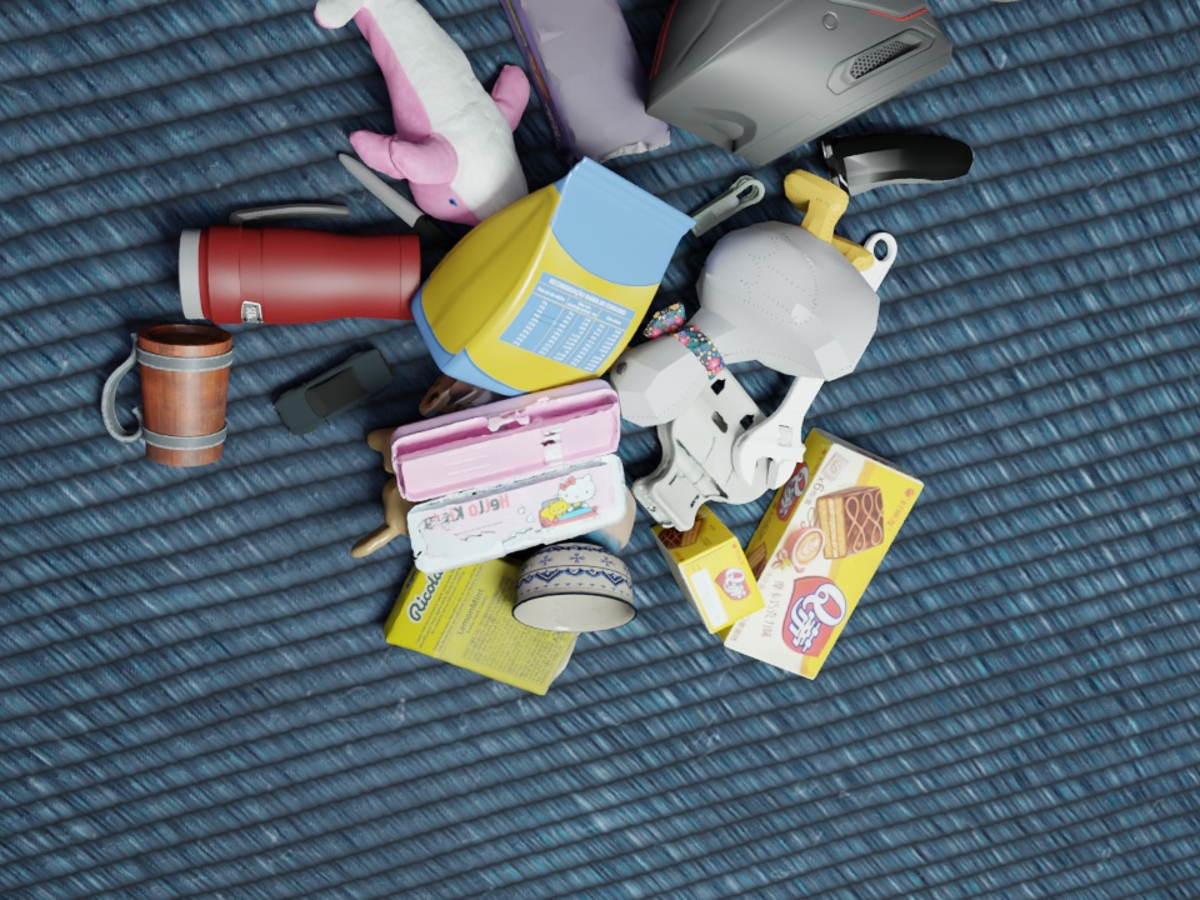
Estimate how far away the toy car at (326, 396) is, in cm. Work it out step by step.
Opposite edges: (280, 420), (387, 362)
Physical span: about 11.1 cm
Span in the image = sqrt((387 - 280)^2 + (420 - 362)^2) = 122 px
Focal length: about 1150 px
Distance from the camera = focal length * physical span / span in the image = 1150 * 11.1 / 122 = 104.6 cm
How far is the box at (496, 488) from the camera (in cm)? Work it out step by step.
Opposite edges: (397, 484), (621, 427)
Physical span: about 20.4 cm
Span in the image = sqrt((621 - 397)^2 + (484 - 427)^2) = 231 px
Distance from the camera = focal length * physical span / span in the image = 1150 * 20.4 / 231 = 101.6 cm
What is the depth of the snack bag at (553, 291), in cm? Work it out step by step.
Opposite edges: (609, 169), (479, 388)
Physical span: about 21.4 cm
Span in the image = sqrt((609 - 479)^2 + (388 - 169)^2) = 255 px
Distance from the camera = focal length * physical span / span in the image = 1150 * 21.4 / 255 = 96.5 cm
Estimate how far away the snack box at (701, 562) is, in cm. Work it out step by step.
Opposite edges: (700, 508), (752, 613)
Physical span: about 11.4 cm
Span in the image = sqrt((752 - 700)^2 + (613 - 508)^2) = 117 px
Distance from the camera = focal length * physical span / span in the image = 1150 * 11.4 / 117 = 112.1 cm
